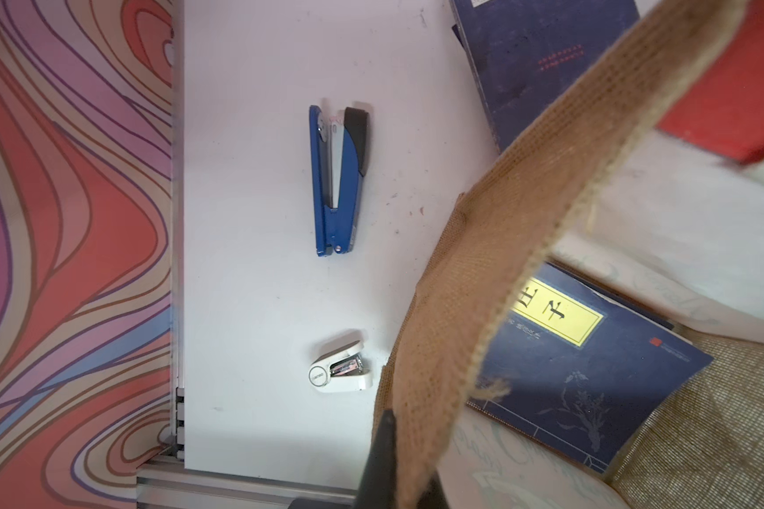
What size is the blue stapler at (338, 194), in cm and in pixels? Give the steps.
True size ≈ 13.0 cm
Edges: (338, 123), (338, 253)
Apparent size = 253 - 123 = 130 px
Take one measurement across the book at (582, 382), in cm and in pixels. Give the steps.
True size ≈ 13.8 cm
Edges: (547, 445), (626, 307)
Apparent size = sqrt((626 - 547)^2 + (445 - 307)^2) = 159 px
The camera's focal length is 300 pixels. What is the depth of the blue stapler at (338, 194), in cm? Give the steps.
Depth = focal length * true size / apparent size = 300 * 13.0 / 130 = 30.0 cm
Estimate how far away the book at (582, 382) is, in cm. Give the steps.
Depth = focal length * true size / apparent size = 300 * 13.8 / 159 = 26.0 cm
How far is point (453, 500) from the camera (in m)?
0.16
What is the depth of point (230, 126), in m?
0.37
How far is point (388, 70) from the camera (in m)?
0.34
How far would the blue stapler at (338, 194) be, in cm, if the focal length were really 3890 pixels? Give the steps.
Depth = focal length * true size / apparent size = 3890 * 13.0 / 130 = 389.0 cm
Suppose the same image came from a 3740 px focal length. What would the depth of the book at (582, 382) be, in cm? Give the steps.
Depth = focal length * true size / apparent size = 3740 * 13.8 / 159 = 324.6 cm
